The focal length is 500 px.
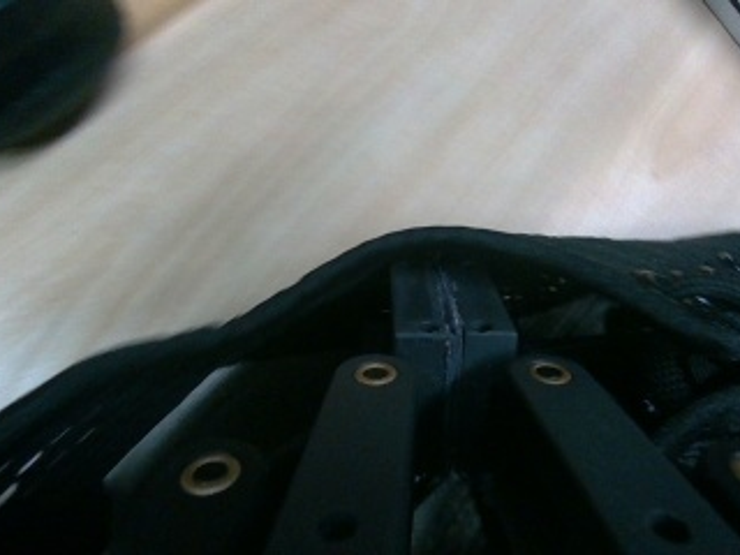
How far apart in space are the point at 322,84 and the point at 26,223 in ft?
0.39

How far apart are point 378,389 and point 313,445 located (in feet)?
0.05

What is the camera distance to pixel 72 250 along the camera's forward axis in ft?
0.56

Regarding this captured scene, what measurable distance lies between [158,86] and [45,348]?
0.10 metres

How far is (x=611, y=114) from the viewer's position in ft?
0.71

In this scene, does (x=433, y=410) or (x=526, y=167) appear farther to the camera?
(x=526, y=167)

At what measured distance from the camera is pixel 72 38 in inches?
6.04

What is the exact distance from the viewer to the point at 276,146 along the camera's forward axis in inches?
7.55

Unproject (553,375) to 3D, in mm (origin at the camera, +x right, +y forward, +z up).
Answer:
(28, 76, -15)

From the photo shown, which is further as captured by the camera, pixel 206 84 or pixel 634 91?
pixel 634 91

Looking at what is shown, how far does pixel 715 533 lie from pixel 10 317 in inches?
7.47

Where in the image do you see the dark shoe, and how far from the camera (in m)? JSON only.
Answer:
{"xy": [1, 70], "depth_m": 0.143}

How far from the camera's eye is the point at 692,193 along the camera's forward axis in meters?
0.21

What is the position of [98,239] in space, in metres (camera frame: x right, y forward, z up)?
(-0.093, 0.174, 0.013)

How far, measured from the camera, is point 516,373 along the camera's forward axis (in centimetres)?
7.4

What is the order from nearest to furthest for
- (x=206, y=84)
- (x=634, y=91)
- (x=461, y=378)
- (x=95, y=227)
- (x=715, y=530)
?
1. (x=715, y=530)
2. (x=461, y=378)
3. (x=95, y=227)
4. (x=206, y=84)
5. (x=634, y=91)

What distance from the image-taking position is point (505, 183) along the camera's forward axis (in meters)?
0.20

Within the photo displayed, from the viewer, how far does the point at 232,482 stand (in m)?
0.06
